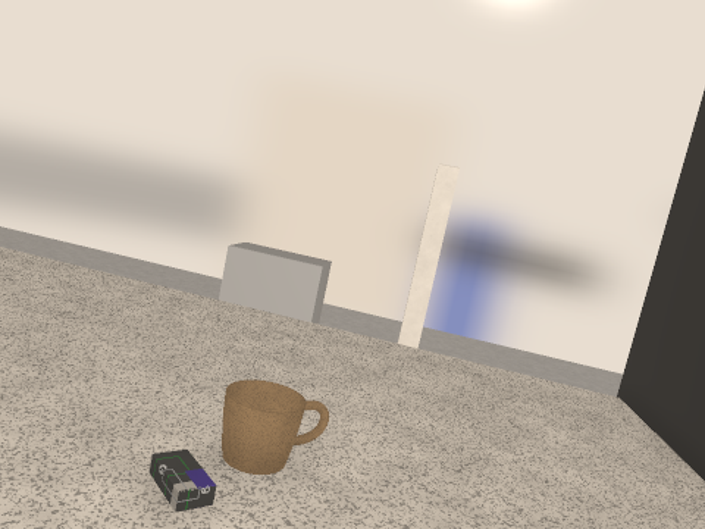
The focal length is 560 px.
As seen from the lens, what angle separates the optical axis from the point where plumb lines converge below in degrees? Approx. 83 deg
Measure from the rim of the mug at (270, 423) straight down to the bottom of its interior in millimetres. Approx. 60 millimetres
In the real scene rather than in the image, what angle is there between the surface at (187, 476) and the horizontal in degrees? Approx. 0 deg
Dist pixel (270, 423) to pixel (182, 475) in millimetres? Approx. 90 millimetres
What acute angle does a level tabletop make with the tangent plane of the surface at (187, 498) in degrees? Approx. 89 deg
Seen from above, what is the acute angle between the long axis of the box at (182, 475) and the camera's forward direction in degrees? Approx. 41 deg
